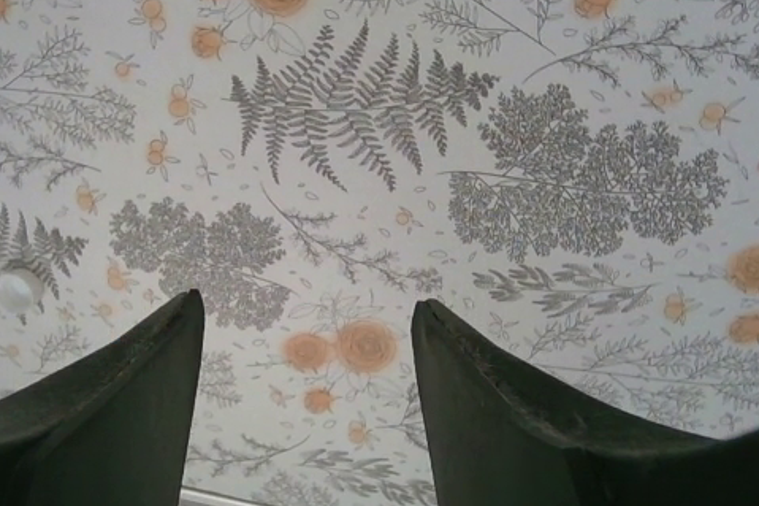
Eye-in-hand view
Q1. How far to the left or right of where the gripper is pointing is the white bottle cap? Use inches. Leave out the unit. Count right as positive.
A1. -8.2

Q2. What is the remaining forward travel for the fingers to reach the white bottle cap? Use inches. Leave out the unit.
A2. 6.6

